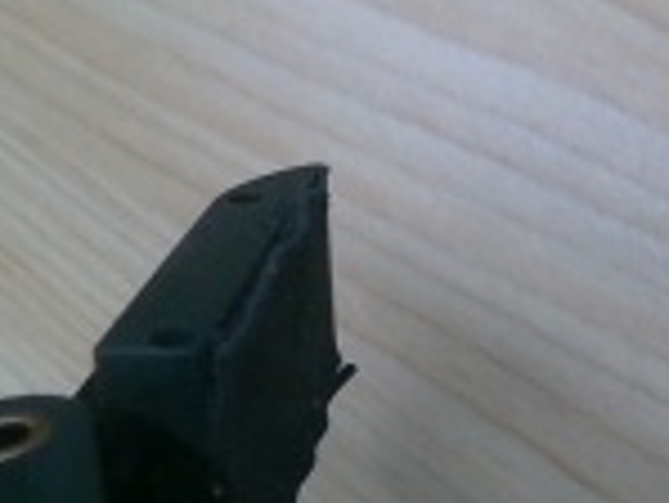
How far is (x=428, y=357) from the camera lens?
0.395 feet

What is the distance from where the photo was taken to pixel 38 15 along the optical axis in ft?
0.53

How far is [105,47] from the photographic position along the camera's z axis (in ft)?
0.51

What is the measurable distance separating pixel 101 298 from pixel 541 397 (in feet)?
0.19

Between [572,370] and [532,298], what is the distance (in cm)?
1.1

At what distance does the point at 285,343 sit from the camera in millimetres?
81

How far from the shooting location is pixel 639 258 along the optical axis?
118 mm

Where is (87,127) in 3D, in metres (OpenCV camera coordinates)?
(-0.035, -0.018, 0.150)

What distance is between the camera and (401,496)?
0.11 metres

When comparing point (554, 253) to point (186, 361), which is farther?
point (554, 253)

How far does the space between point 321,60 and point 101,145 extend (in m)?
0.03

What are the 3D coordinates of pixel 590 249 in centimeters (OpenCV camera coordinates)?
(3.2, 0.0, 12.1)

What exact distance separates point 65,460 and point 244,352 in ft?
0.04

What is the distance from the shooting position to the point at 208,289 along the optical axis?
0.07 metres

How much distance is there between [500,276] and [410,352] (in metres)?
0.01

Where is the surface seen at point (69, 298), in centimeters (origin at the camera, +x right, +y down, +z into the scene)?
(-3.3, 0.6, 13.7)

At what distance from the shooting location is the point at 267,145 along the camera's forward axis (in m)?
0.14

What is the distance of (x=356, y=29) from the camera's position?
0.478 feet

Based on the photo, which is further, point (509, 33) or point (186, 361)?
point (509, 33)

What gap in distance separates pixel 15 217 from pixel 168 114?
0.03 m
